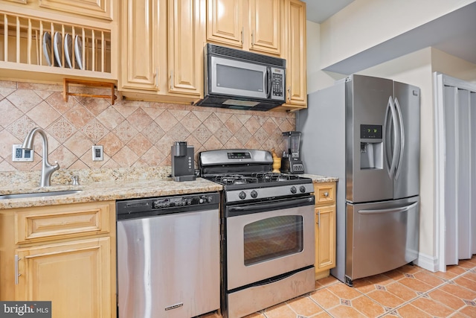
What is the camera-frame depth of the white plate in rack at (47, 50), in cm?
156.5
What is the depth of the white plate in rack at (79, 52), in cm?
160.5
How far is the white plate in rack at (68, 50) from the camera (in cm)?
158.6
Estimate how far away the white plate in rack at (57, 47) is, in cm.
154.5
